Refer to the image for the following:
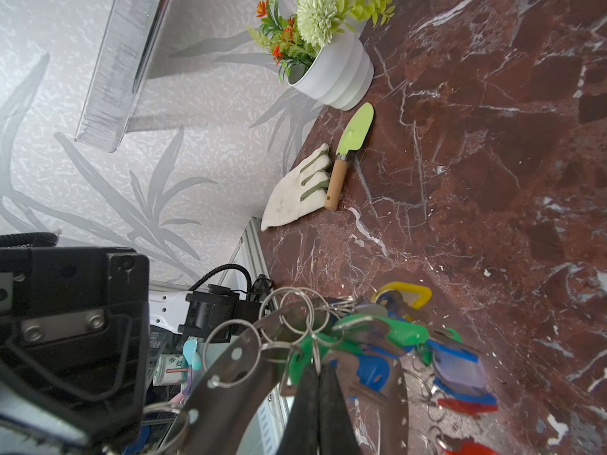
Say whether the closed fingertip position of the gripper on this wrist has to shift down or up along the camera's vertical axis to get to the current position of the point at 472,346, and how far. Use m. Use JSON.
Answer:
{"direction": "down", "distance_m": 0.048}

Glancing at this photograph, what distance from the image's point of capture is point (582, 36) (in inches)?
8.50

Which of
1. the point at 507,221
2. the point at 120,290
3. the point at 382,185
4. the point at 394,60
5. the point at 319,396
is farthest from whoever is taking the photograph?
the point at 394,60

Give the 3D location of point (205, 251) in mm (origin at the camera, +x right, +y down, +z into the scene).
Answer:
(-292, 69, 789)

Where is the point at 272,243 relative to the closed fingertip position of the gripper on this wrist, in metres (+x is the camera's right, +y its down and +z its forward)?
(-0.076, -0.015, 0.519)

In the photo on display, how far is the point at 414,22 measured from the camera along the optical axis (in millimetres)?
406

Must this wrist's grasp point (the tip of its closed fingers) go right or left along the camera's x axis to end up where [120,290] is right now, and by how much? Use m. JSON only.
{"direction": "left", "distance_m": 0.104}

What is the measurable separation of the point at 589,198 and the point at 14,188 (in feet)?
2.987

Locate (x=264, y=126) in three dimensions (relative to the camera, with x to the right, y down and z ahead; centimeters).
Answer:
(-9.7, -23.9, 65.4)

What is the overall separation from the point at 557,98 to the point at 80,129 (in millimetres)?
643

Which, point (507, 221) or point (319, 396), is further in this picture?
point (507, 221)

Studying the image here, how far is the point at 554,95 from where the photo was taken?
0.221 metres

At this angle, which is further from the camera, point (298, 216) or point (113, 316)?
point (298, 216)

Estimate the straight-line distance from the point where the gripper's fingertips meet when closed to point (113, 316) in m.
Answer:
0.107

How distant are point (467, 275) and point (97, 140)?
59.2cm

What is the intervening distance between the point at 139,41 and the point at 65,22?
0.520ft

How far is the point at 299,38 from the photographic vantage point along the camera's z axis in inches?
15.37

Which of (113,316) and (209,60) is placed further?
(209,60)

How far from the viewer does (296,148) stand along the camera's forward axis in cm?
70.6

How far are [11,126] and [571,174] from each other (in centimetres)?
84.6

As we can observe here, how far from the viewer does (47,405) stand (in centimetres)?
8.5

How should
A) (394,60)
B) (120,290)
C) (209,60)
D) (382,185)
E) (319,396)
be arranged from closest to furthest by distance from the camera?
(319,396) < (120,290) < (382,185) < (394,60) < (209,60)

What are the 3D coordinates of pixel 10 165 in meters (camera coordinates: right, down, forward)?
(-0.589, -0.117, 0.547)

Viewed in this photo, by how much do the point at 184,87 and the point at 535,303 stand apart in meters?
0.666

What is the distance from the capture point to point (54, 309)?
134 mm

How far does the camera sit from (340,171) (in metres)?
0.431

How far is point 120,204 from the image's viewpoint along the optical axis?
649mm
